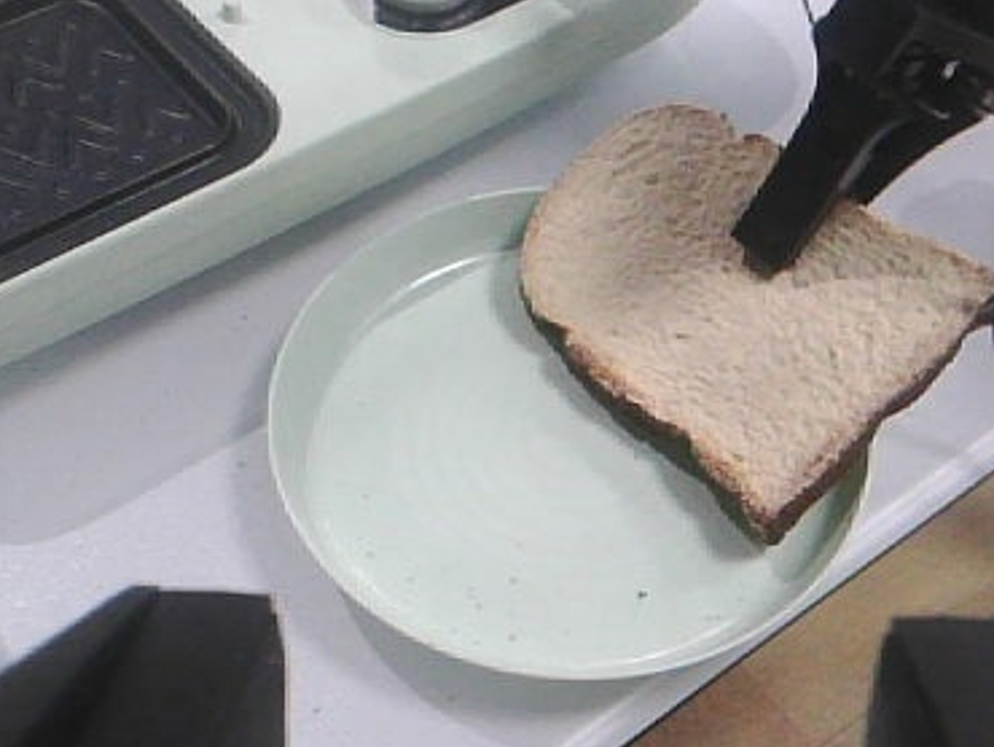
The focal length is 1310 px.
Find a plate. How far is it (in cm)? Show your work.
Position in the image: (468, 493)
Endpoints: (319, 288), (735, 646)
Apparent span = √((735 − 319)² + (646 − 288)²) = 549 px
Physical span ≈ 17.2 cm
Distance from the camera = focal length × physical span ÷ apparent span = 1310 × 17.2 ÷ 549 = 41.0 cm
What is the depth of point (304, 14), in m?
0.444
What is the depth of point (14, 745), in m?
0.084
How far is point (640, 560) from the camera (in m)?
0.389
